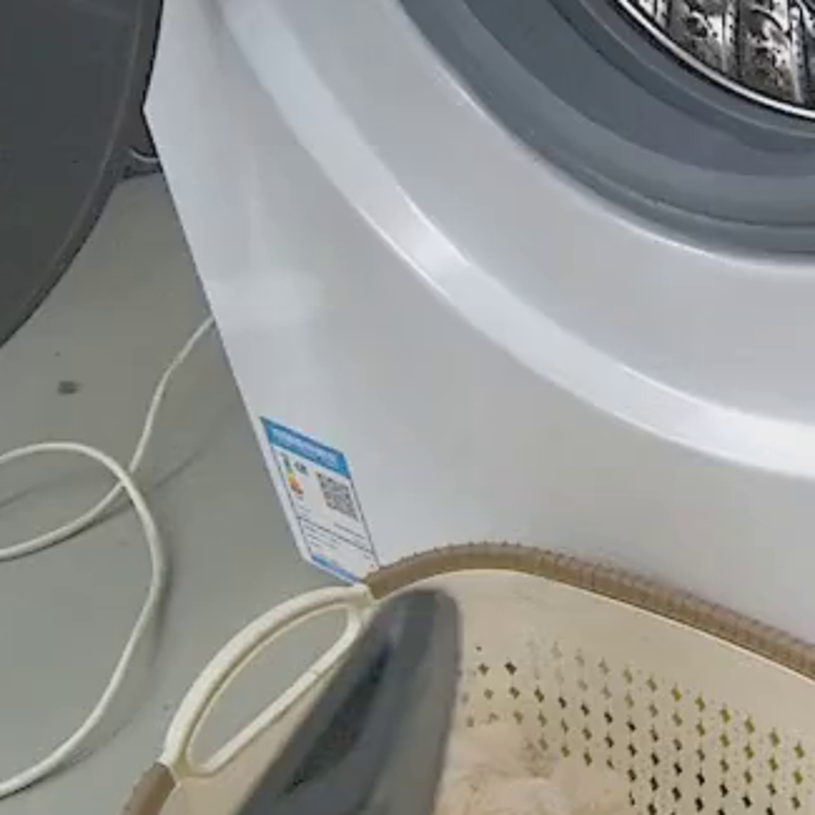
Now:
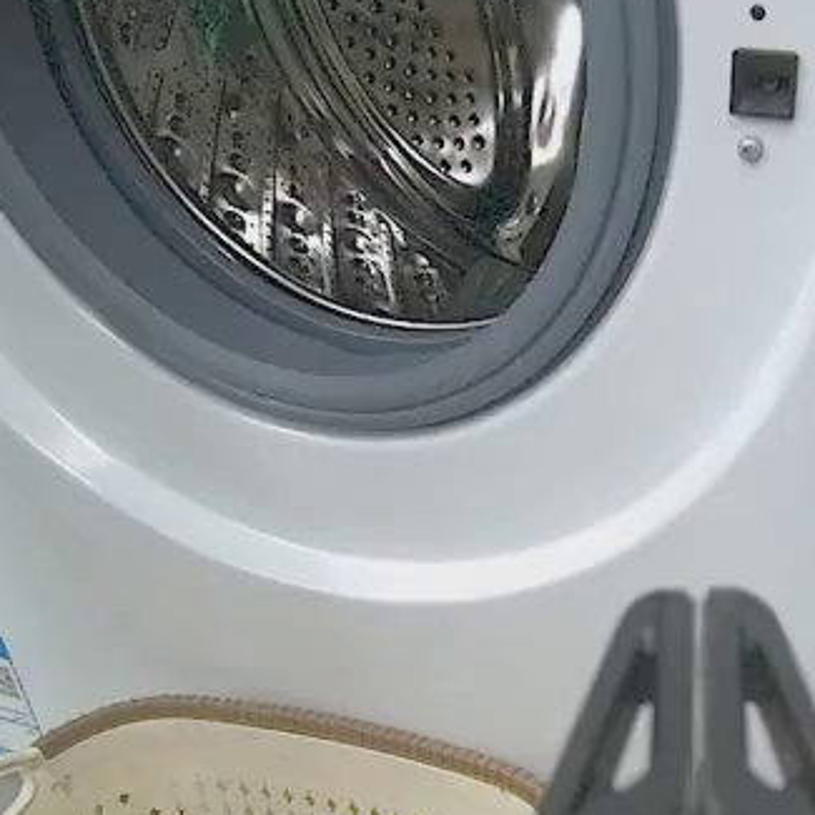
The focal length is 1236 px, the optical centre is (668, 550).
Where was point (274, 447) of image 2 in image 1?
[660, 264]
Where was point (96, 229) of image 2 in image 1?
out of view
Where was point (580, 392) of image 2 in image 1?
out of view
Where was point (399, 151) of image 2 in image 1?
out of view
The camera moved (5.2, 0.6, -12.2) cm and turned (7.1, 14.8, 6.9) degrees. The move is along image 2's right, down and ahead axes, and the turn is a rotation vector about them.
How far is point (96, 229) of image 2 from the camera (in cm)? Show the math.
Match in image 1: out of view, so can't triangulate
Estimated depth ≈ 55.7 cm
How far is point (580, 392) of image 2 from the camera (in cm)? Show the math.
Match in image 1: out of view, so can't triangulate
Estimated depth ≈ 49.9 cm
